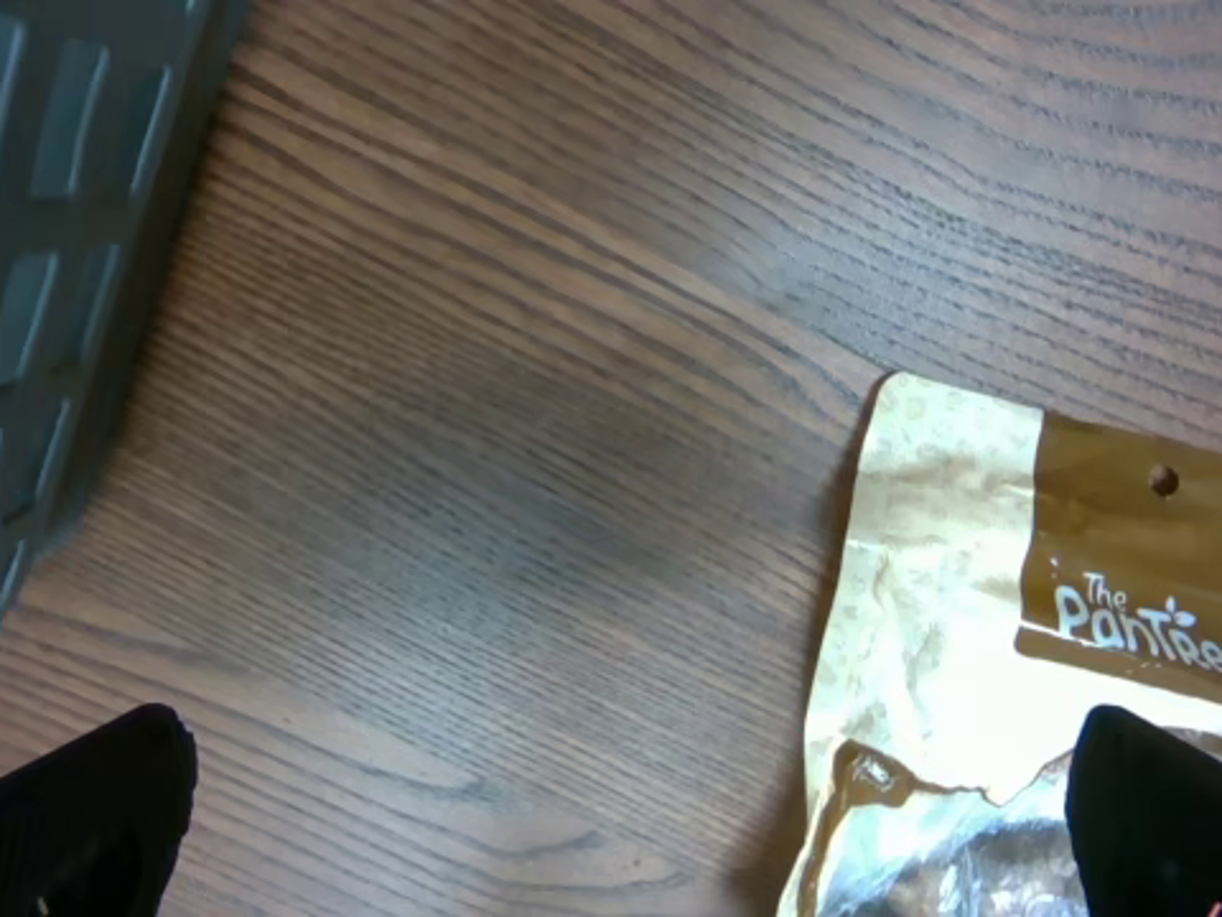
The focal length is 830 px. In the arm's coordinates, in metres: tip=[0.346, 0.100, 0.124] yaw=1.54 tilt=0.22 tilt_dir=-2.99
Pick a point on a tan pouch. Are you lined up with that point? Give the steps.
Tan pouch: pixel (1085, 625)
Going straight down, the gripper lands at: (635, 468)
Error right in the picture ≈ 0.111 m
Error up in the picture ≈ -0.030 m
Picture right, in the arm's axes = (cos(yaw), sin(yaw)) = (cos(1.54), sin(1.54)) = (0.031, 1.000)
Picture up, in the arm's axes = (-sin(yaw), cos(yaw)) = (-1.000, 0.031)
Move = error right · picture right + error up · picture up = 0.111 · (0.031, 1.000) + (-0.030) · (-1.000, 0.031) = (0.033, 0.110) m
New position = tip + move = (0.346, 0.100) + (0.033, 0.110) = (0.379, 0.210) m
Distance to move = √(0.033² + 0.110²) = 0.115 m
Lined up (within 0.02 m)? 0.115 ≥ 0.02, so no
